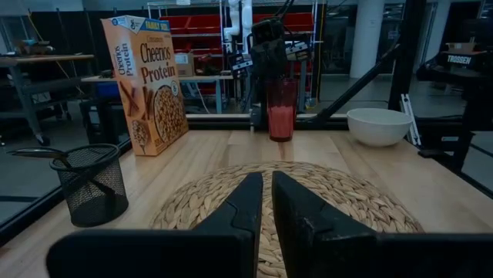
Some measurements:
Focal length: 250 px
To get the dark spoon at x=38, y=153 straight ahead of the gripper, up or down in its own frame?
down
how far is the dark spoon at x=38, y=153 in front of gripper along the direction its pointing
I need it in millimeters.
183mm
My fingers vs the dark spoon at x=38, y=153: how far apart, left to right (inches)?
10.6in left
